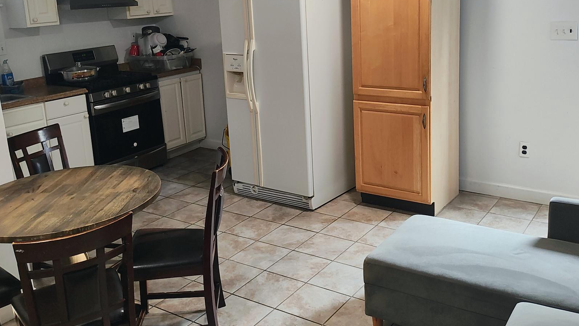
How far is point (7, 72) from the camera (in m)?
4.748
